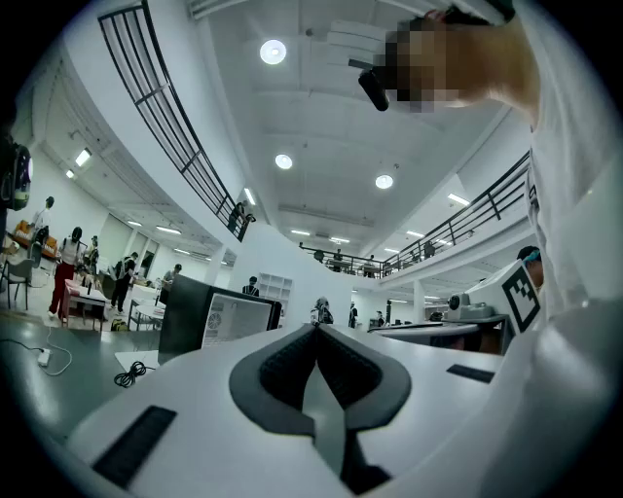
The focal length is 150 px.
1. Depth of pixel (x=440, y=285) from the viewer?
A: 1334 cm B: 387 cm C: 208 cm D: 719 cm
B: 387 cm
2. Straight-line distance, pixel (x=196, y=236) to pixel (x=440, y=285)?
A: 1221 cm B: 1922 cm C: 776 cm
C: 776 cm
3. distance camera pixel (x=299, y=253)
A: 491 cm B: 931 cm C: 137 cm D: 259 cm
A: 491 cm
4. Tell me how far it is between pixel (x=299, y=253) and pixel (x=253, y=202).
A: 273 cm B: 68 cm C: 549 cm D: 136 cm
A: 273 cm
